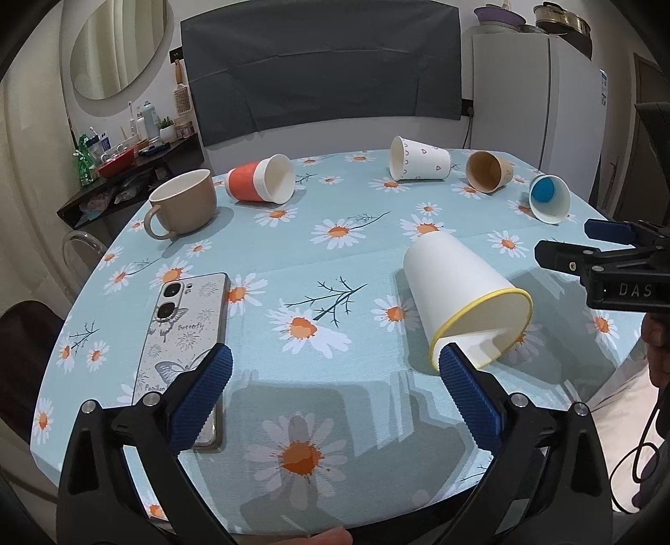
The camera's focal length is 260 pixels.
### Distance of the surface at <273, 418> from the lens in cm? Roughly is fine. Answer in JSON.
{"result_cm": 14}

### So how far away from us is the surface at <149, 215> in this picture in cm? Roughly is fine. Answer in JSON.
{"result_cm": 26}

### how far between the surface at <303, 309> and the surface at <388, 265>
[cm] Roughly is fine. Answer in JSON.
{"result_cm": 9}

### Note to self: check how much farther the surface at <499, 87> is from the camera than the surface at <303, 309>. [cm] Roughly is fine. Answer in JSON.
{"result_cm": 48}

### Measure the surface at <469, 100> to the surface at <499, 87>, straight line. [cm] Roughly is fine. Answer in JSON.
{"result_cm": 21}

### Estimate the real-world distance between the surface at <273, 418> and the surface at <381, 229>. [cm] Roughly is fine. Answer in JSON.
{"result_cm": 22}

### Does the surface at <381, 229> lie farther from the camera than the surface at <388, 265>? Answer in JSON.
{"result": true}

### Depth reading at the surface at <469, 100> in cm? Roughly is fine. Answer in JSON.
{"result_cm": 89}

